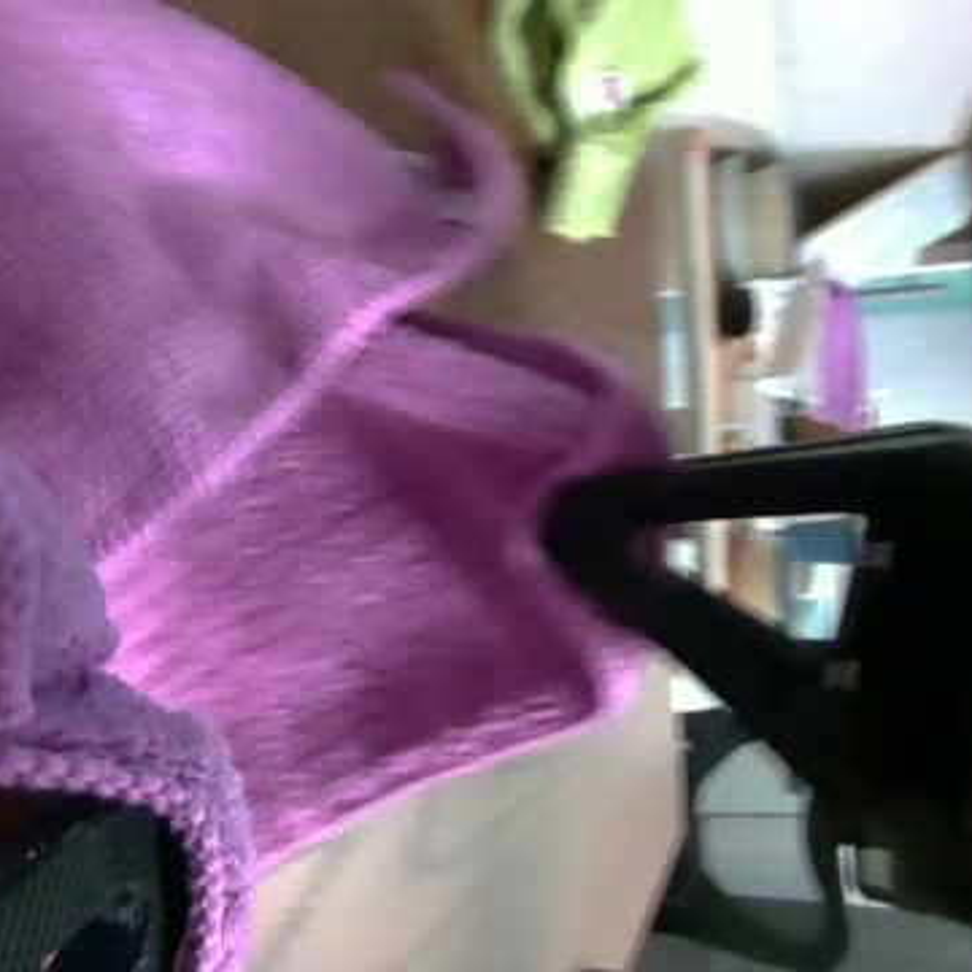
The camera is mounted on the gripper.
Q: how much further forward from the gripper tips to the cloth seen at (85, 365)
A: approximately 5.9 cm
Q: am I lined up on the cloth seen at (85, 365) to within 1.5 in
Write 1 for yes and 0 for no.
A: 0
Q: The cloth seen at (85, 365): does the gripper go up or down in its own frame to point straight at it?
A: up
